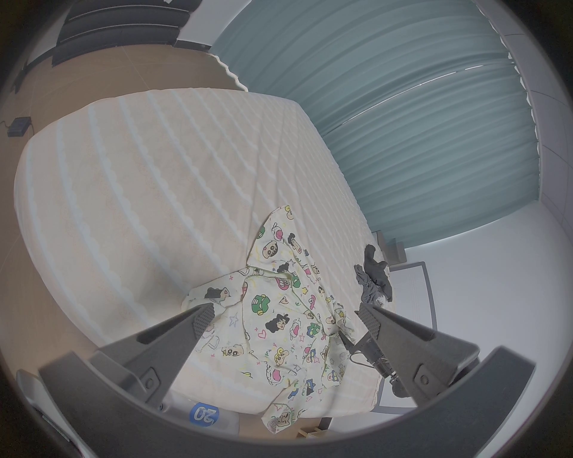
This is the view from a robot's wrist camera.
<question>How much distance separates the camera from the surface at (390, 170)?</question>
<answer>about 1.3 meters</answer>
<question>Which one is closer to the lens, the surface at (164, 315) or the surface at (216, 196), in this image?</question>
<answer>the surface at (164, 315)</answer>
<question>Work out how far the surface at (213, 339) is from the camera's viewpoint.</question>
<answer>about 0.2 meters</answer>
